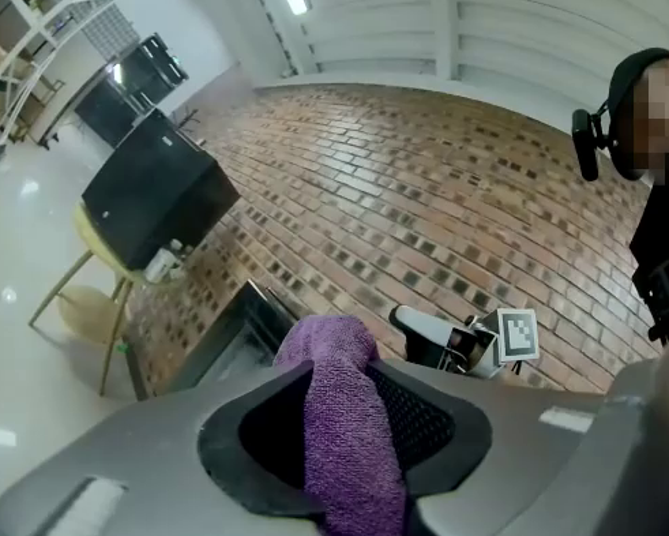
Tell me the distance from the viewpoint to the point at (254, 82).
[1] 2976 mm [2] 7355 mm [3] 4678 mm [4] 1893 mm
[4]

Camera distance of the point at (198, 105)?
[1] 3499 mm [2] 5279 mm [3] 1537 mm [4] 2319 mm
[4]

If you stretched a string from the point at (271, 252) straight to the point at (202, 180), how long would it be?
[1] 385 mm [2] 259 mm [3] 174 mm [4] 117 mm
[1]

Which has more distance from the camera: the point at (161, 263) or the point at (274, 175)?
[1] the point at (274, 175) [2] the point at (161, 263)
[1]

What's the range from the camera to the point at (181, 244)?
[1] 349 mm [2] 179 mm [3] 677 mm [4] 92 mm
[3]

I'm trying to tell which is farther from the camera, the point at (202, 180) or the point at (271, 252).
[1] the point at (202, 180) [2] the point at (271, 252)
[2]

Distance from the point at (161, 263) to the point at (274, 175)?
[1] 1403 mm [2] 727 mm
[2]

